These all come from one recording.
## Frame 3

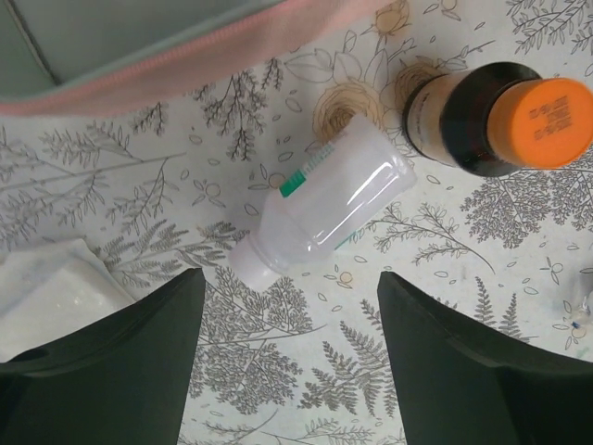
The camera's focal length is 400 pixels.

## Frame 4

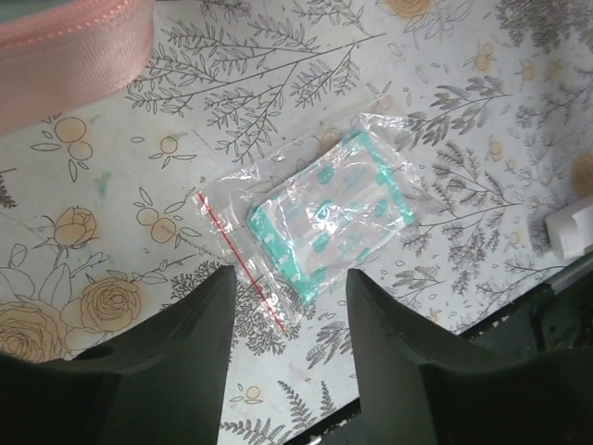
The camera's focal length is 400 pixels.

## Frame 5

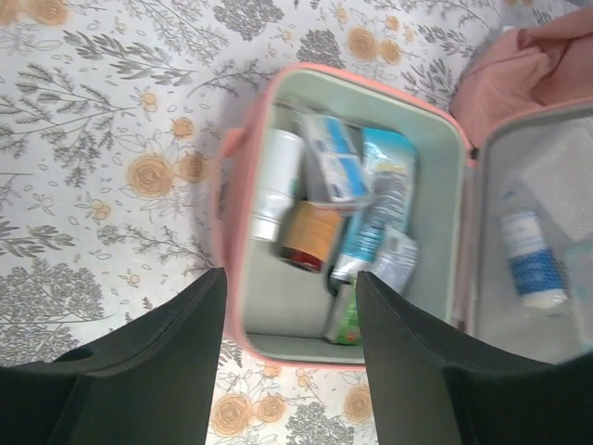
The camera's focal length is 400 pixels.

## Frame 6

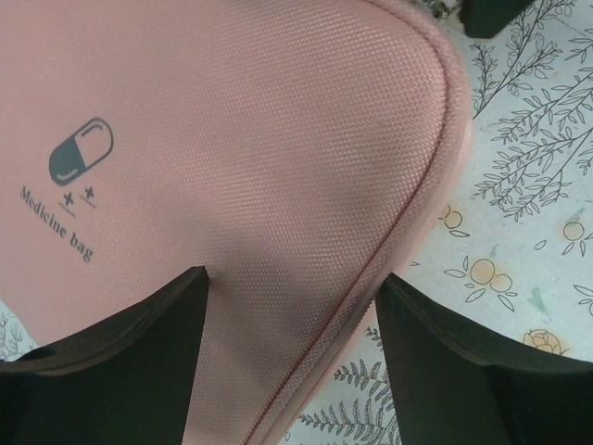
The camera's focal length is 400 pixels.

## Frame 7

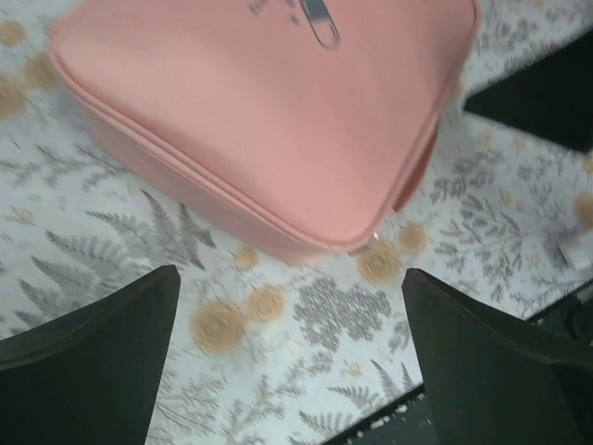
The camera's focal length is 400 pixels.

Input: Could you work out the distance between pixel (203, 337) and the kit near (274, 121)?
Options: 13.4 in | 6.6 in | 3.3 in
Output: 6.6 in
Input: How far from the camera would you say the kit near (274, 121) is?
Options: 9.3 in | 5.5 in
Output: 9.3 in
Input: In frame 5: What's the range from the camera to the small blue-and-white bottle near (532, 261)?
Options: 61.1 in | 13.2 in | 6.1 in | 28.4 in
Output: 13.2 in
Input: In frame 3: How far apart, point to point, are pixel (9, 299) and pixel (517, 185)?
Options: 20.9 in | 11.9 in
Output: 11.9 in
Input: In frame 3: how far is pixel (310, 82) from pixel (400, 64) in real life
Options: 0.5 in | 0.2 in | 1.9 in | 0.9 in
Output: 1.9 in
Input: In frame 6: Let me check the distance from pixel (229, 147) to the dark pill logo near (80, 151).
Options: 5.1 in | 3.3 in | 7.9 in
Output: 3.3 in
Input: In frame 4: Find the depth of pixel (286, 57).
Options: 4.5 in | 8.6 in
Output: 8.6 in
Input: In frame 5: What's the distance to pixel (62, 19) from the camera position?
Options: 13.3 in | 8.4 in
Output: 13.3 in
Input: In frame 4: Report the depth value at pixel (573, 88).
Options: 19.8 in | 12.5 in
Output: 12.5 in
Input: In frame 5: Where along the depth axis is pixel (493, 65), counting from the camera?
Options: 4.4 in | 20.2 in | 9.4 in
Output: 20.2 in
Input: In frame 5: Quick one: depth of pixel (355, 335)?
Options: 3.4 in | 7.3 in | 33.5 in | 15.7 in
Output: 15.7 in
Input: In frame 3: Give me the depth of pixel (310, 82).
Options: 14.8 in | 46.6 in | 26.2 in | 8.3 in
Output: 8.3 in
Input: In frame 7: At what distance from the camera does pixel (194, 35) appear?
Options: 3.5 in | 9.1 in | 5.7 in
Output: 9.1 in
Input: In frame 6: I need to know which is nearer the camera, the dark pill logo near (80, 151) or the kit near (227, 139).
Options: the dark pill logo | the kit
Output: the kit
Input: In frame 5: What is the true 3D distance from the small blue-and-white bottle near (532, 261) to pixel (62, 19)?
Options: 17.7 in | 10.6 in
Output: 17.7 in
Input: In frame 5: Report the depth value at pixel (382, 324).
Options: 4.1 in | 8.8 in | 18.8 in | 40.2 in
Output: 4.1 in
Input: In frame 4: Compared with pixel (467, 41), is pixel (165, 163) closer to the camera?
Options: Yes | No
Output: Yes
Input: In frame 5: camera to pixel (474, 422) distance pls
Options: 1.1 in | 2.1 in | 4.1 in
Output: 2.1 in
